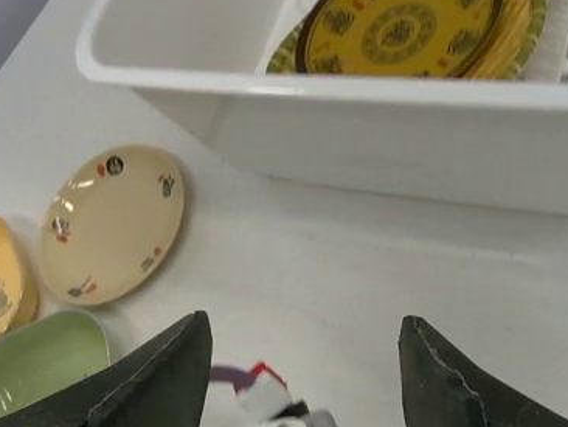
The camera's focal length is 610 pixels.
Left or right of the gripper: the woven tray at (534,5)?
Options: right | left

right

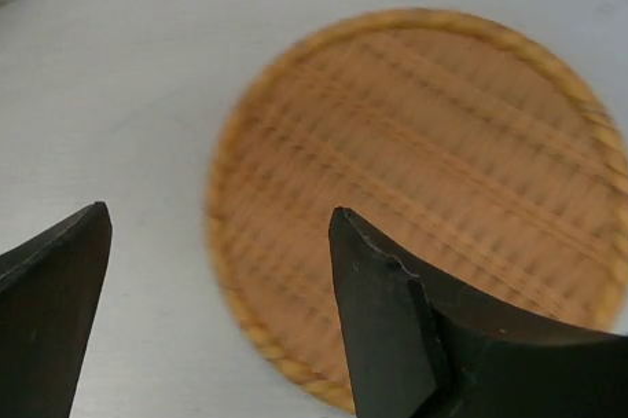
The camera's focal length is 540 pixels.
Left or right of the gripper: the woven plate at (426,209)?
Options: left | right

right

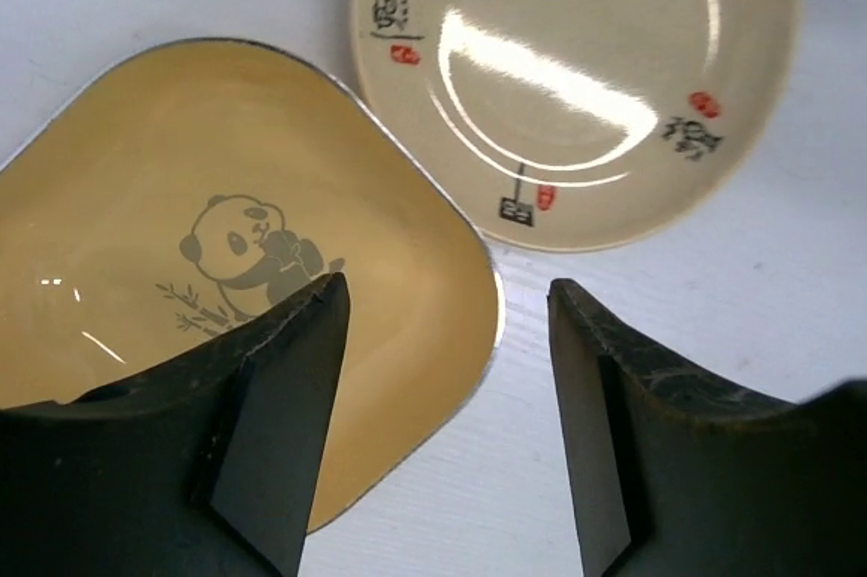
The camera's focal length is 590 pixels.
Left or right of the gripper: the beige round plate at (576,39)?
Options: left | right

right

